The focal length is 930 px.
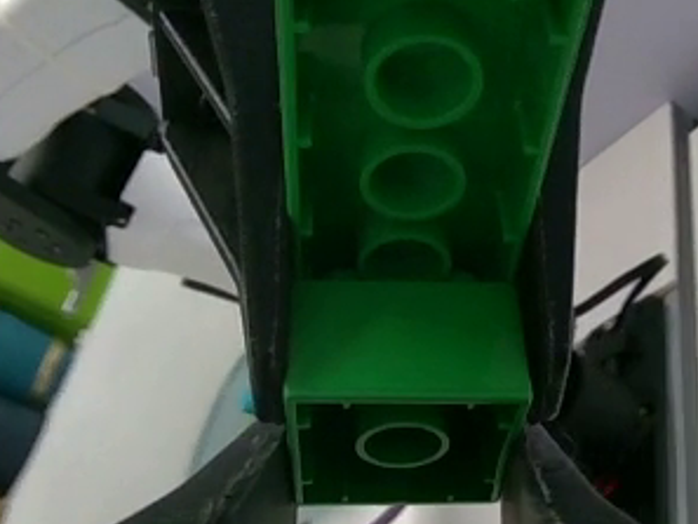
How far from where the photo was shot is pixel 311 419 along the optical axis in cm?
13.0

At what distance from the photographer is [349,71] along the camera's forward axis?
0.353 ft

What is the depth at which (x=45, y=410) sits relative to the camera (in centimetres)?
242.8

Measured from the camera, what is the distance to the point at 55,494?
2104mm

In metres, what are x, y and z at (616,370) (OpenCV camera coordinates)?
(0.177, 0.071, 0.595)

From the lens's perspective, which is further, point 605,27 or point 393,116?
point 605,27

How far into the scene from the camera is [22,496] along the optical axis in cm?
228.7

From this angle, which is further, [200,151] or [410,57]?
[200,151]

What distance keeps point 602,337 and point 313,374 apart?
21.35 inches

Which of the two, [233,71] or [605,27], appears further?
[605,27]

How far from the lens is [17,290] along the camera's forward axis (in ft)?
7.97

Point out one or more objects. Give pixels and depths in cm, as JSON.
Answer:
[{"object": "small green brick", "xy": [405, 438], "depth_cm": 13.5}]

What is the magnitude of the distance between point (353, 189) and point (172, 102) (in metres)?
0.06

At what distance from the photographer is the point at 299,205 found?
0.392ft

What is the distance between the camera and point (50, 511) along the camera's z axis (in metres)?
2.06

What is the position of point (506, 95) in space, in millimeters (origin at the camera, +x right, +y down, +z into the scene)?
(19, -20, 110)

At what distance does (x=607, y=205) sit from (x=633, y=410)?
0.24m

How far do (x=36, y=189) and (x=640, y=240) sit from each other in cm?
41.8
